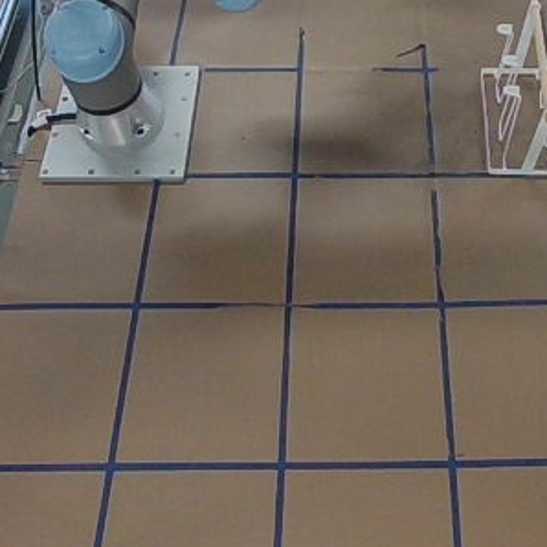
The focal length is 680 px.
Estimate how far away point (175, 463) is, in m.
0.944
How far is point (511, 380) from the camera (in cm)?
99.9
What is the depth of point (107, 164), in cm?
117.9
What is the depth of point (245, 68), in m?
1.298
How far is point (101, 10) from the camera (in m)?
1.038
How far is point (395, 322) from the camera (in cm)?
104.6
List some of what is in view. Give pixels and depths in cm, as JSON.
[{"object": "white wire cup rack", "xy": [535, 131], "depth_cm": 107.3}]
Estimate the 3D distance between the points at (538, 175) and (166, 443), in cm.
73.2
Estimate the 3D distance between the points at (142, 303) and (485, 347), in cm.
53.5
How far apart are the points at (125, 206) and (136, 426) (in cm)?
37.1
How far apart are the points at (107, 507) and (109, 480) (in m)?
0.035
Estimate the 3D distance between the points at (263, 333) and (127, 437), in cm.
23.9
